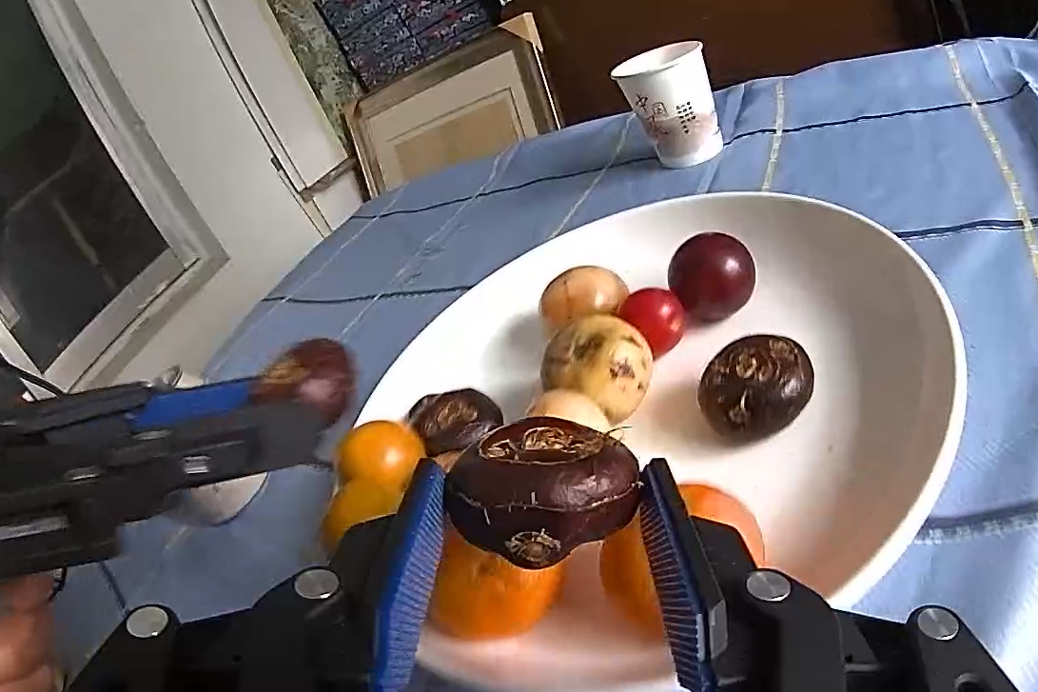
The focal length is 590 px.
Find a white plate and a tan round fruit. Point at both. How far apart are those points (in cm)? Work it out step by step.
White plate: pixel (839, 491), depth ~ 16.7 cm
Tan round fruit: pixel (601, 358), depth ~ 21.9 cm
Gap across the image ~ 8.4 cm
Depth gap = 21.9 - 16.7 = 5.2 cm
Total distance = sqrt(gap across the image**2 + depth gap**2) = sqrt(8.4**2 + 5.2**2) = 9.9 cm
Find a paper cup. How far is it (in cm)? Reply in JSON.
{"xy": [665, 83], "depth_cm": 38.5}
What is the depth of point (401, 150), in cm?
152.1
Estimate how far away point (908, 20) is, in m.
0.86
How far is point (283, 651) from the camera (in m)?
0.06
